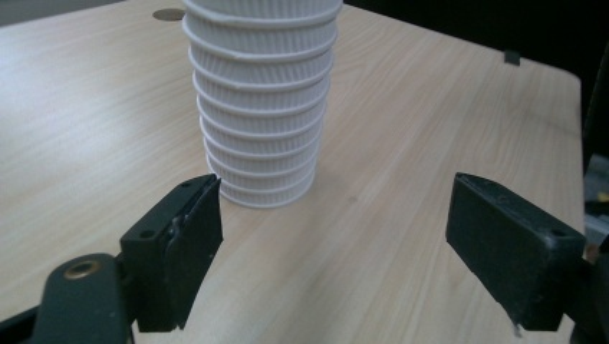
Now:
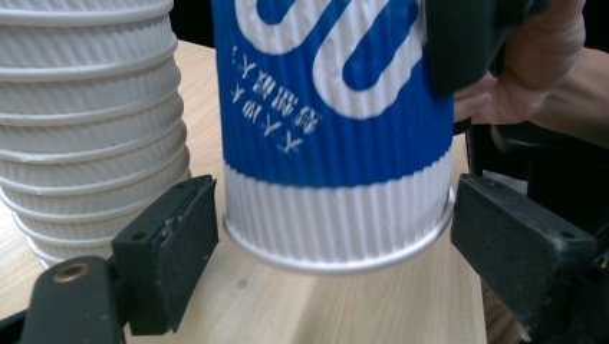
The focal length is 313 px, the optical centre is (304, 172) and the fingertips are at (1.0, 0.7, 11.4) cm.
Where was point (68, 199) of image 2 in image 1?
[254, 96]
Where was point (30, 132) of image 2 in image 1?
[246, 33]
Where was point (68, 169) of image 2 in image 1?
[260, 69]
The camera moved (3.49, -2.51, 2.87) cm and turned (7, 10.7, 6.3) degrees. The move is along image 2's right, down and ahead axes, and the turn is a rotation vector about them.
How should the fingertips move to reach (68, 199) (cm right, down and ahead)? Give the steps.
Match in image 1: (254, 96)
Lens distortion: small
Without the rotation = (254, 96) rotated by (-7, -10.7, -6.3) degrees = (187, 142)
Shift in x = 187 - 68 = 119 px
Pixels from centre = 187 - 304 = -117 px
Depth = (focal length * move right - pixels from centre * move ahead) / shift = (313 * 3.49 - (-117) * 2.87) / 119 = (1092.37 - (-335.79)) / 119 = 1428.16 / 119 = 12.0 cm
Right of the camera ≈ -9.2 cm
Down from the camera ≈ 1.1 cm
Offset = (right, down, depth) - fingertips = (-9.2, 1.1, 12.0) - (1.0, 0.7, 11.4) = (-10.2, 0.4, 0.6) cm
Between the fingers? no
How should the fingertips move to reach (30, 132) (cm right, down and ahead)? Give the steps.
Match in image 1: (246, 33)
Lens distortion: small
Without the rotation = (246, 33) rotated by (-7, -10.7, -6.3) degrees = (173, 81)
Shift in x = 173 - 30 = 143 px
Pixels from centre = 173 - 304 = -131 px
Depth = (focal length * move right - pixels from centre * move ahead) / shift = (313 * 3.49 - (-131) * 2.87) / 143 = (1092.37 - (-375.97)) / 143 = 1468.34 / 143 = 10.3 cm
Right of the camera = (x - centre x) * depth / focal length = (30 - 304) * 10.3 / 313 = -9.0 cm
Down from the camera = (y - centre y) * depth / focal length = (132 - 172) * 10.3 / 313 = -1.3 cm
Offset = (right, down, depth) - fingertips = (-9.0, -1.3, 10.3) - (1.0, 0.7, 11.4) = (-10.0, -2.0, -1.1) cm
Between the fingers? no
